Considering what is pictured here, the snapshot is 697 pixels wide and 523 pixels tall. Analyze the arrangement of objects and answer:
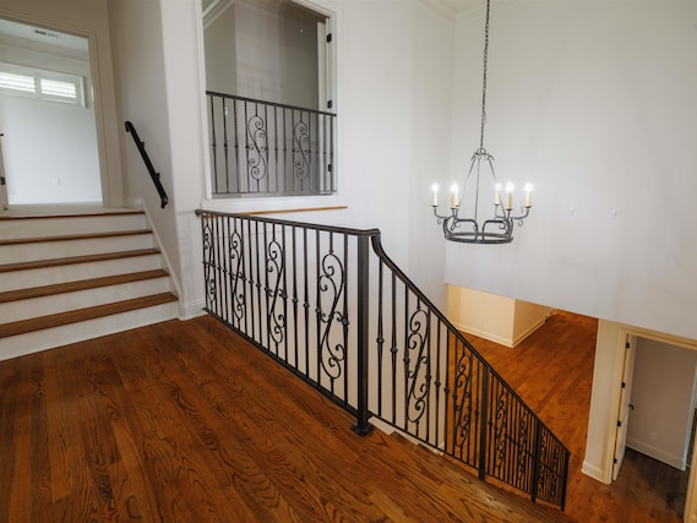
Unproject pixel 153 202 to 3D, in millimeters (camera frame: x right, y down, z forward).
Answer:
(-1931, -583, 3723)

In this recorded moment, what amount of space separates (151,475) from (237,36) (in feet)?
16.1

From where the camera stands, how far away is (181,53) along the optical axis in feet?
10.1

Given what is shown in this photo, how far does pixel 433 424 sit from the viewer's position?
553 centimetres

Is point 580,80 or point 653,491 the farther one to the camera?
point 653,491

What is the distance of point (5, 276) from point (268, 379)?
2288 millimetres

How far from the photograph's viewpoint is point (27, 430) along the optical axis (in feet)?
5.93

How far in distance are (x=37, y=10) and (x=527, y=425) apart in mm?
6951

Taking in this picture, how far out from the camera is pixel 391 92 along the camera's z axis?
4.59 m

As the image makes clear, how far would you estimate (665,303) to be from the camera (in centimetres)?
378

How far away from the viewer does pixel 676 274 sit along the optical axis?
369cm

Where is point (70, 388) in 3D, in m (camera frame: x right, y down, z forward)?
(-1.63, 0.74, 2.19)

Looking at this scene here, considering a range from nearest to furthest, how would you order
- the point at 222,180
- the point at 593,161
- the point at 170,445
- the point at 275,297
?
1. the point at 170,445
2. the point at 275,297
3. the point at 593,161
4. the point at 222,180

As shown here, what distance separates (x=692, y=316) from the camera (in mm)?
3633

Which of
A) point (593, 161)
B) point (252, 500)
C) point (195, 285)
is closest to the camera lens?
point (252, 500)

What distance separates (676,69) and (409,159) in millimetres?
2602

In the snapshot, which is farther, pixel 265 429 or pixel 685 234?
pixel 685 234

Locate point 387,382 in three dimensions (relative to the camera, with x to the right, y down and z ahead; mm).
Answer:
(498, 1551, 4870)

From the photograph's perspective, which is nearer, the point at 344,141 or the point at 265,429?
the point at 265,429

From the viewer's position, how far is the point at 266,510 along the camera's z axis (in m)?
1.41

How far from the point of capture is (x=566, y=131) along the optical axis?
4.32 metres

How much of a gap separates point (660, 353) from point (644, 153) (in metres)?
3.36

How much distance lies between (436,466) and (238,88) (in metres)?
4.66
